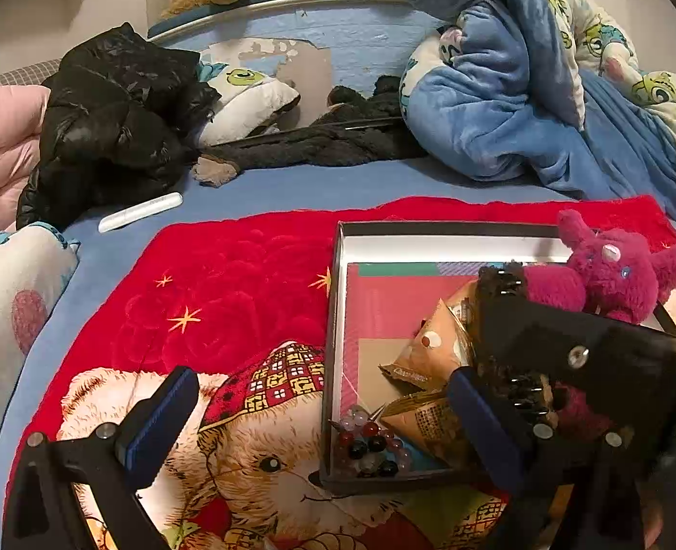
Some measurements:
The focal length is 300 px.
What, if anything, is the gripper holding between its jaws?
The gripper does not appear to be holding anything, as its jaws are open.
Estimate the distance that separates the white tube at [141, 211] and the black jacket at [114, 121]. Answer in m.
0.179
Let me know the depth of the blue blanket at [506, 107]. Answer in m.
0.410
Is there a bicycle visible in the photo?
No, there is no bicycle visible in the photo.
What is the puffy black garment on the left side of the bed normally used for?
It is normally worn to keep a person warm in cold weather.
Between the white tube at [141, 211] and the black-rimmed box tray at [331, 334], which is nearer the lens?
black-rimmed box tray
Is distance camera to the red teddy-bear blanket at [235, 296] smaller than 0.17 m? (Y/N)
N.
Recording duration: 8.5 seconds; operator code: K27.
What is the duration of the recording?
The duration of the recording is 8.5 seconds.
